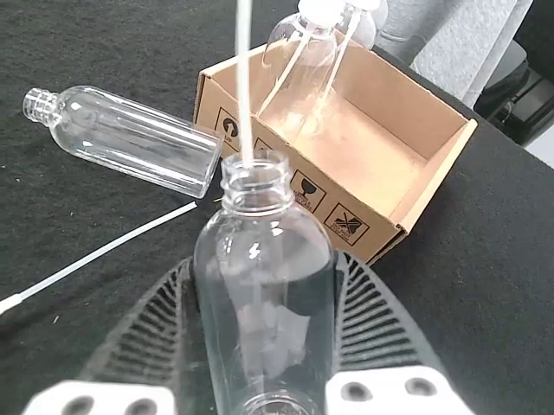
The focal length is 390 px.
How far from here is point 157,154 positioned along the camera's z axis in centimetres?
22.0

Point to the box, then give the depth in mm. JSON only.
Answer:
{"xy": [390, 164], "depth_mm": 327}

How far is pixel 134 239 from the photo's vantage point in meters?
0.21

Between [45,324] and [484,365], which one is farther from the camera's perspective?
[484,365]

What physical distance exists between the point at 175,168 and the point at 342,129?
0.523ft

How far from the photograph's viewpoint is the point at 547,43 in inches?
56.86

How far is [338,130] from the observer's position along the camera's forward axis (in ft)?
1.07

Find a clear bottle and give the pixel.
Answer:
[265, 284]

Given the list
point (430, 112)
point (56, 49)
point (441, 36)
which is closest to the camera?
point (56, 49)

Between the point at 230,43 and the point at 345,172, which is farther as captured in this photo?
the point at 230,43

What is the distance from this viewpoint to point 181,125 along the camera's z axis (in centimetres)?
22.6

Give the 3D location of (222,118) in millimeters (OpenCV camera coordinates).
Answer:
(-31, -53, 248)

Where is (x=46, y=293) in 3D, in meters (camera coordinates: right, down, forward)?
(-0.106, 0.043, 0.186)

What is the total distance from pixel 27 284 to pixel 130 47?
0.19 metres

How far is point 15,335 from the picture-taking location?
0.17 metres

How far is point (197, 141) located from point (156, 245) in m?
0.06

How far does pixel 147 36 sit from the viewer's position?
31.2 cm

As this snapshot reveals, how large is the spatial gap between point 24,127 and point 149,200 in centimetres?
8.5

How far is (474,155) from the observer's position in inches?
14.56
